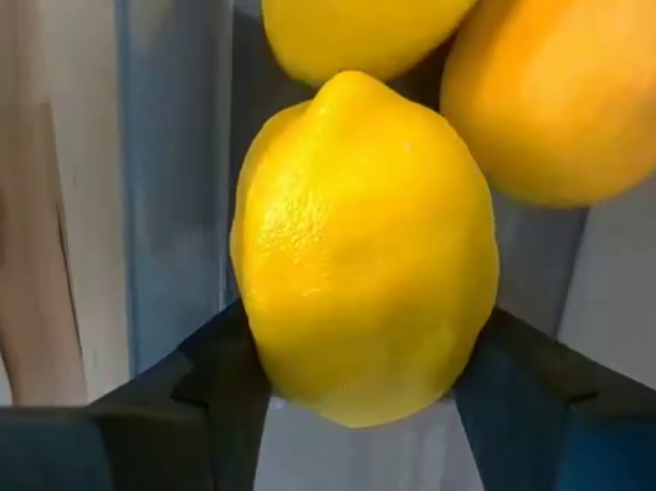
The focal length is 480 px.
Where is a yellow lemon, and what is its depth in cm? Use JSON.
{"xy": [362, 241], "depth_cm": 7.4}
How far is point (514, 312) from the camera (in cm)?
17.1
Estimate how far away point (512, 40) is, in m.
0.10
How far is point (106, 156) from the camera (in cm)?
14.2
